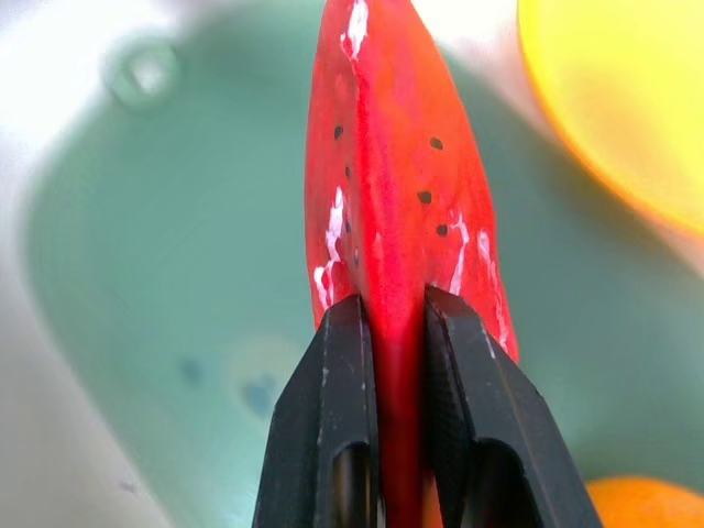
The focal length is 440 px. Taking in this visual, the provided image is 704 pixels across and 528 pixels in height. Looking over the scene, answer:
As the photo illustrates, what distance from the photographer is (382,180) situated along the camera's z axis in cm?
7.6

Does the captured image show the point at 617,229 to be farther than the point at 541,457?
Yes

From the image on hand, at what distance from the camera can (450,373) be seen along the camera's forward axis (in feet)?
0.214

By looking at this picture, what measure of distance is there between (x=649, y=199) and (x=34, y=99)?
290 millimetres

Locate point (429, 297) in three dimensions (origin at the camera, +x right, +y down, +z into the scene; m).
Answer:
(0.015, 0.006, 0.078)

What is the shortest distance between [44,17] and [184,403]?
20.8 centimetres

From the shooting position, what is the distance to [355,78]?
0.081 meters

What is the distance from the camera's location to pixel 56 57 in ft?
0.712

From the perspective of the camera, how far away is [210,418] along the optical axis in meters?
0.187

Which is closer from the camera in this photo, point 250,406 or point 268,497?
point 268,497

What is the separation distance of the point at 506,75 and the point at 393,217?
158 millimetres

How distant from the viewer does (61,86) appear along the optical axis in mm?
215

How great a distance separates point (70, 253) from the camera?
0.665 ft

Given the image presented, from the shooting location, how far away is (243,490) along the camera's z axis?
0.599ft

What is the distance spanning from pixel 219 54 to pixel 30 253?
0.432ft

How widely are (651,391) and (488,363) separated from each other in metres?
0.152

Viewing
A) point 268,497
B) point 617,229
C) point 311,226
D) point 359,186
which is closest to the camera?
point 268,497

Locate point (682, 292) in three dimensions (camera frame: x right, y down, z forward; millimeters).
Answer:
(138, 12, 176)

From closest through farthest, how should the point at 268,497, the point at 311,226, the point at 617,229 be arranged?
the point at 268,497 → the point at 311,226 → the point at 617,229

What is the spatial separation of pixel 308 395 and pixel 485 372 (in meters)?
0.026

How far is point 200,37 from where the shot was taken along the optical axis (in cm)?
21.1

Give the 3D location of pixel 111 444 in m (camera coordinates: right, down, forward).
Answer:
(-0.104, 0.081, 0.190)

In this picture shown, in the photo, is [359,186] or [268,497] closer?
[268,497]
